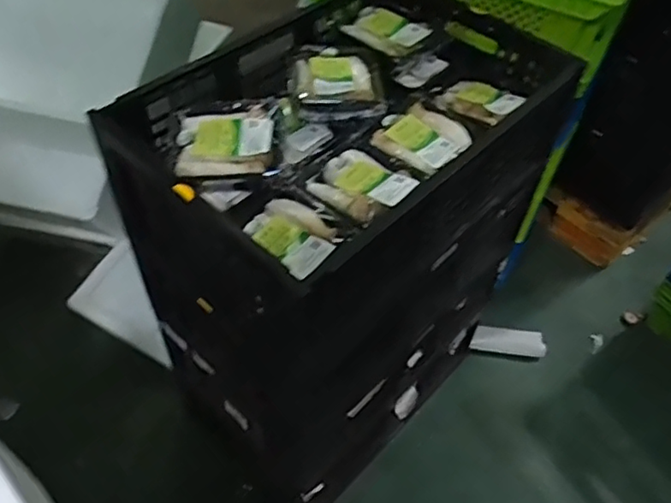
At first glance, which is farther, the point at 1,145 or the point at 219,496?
the point at 1,145

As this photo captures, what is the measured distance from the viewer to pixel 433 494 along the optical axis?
120.5 cm

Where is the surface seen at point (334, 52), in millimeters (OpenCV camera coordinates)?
(-2, -304, 921)

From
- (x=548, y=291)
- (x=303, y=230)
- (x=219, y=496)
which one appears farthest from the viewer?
(x=548, y=291)

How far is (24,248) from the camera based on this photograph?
1411mm

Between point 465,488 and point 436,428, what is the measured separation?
0.426 ft

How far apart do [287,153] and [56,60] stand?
2.512ft

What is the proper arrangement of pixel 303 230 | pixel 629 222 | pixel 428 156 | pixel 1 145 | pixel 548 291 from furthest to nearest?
1. pixel 629 222
2. pixel 548 291
3. pixel 1 145
4. pixel 428 156
5. pixel 303 230

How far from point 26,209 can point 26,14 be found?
1.407ft

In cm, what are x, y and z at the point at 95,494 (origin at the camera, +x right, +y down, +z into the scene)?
(-49.2, 49.7, 123.4)

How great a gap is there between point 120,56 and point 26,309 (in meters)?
0.608

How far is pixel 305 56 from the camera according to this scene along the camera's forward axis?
3.065ft

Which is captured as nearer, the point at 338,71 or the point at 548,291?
the point at 338,71

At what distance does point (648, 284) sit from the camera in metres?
1.574

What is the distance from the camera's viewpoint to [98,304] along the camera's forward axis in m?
1.444

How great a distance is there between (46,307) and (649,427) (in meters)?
1.388

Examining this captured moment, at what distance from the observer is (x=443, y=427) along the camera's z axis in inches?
50.51

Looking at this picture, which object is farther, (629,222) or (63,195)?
(629,222)

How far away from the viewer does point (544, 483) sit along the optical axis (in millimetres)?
1294

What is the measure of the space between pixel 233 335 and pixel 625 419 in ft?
3.162

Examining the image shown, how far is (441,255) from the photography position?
0.869 m

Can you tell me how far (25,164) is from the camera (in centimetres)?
137.6

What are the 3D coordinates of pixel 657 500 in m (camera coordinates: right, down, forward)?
(0.679, 0.524, 1.270)
